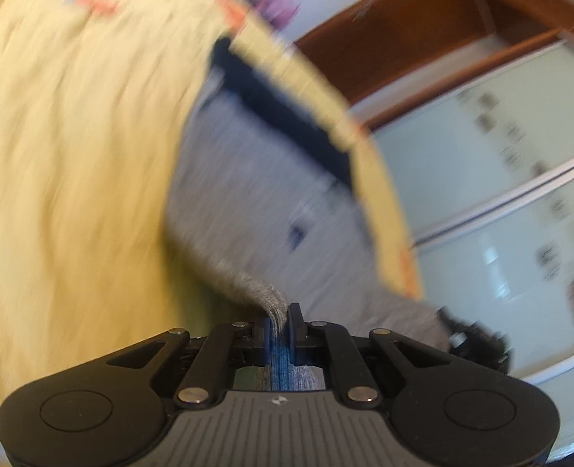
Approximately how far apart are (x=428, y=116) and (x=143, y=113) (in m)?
1.625

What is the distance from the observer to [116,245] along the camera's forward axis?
0.166 meters

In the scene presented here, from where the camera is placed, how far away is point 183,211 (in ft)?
0.719

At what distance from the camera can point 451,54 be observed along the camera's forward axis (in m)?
2.080

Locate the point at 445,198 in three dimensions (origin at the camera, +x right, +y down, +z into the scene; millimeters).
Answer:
(734, -164, 1187)

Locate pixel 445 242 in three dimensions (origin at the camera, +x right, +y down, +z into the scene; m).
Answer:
(0.688, 0.036, 1.115)

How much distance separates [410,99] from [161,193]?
5.556 ft

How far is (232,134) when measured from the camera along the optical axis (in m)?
0.319

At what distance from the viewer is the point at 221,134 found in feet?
0.996

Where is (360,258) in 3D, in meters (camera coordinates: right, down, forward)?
(0.124, 0.041, 0.479)

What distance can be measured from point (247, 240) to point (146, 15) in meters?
0.331

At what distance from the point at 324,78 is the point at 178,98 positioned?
8.341 ft

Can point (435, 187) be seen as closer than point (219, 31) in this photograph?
No

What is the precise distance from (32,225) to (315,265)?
0.301 m

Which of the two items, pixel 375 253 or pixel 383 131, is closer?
pixel 375 253

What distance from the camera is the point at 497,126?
1.091m

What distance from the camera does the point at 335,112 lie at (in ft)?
2.666

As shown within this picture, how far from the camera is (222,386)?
6.3cm

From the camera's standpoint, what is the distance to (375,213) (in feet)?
2.227

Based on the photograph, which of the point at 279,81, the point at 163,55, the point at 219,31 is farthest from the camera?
the point at 279,81

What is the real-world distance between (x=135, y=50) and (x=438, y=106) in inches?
64.78

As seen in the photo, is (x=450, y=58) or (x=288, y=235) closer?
(x=288, y=235)

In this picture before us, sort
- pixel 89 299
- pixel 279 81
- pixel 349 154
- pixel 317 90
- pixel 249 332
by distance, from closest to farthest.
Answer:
pixel 249 332, pixel 89 299, pixel 279 81, pixel 349 154, pixel 317 90
